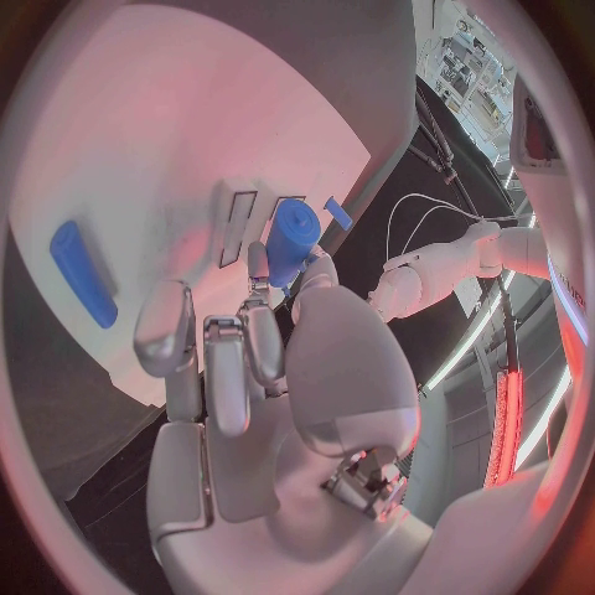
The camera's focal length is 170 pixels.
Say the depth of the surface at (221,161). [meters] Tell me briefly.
It's about 0.07 m away.

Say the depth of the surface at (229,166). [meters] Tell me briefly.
Looks like 0.08 m.

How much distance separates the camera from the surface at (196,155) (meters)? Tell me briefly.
Somewhere near 0.06 m.

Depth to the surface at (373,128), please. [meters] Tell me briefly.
Estimated at 0.17 m.

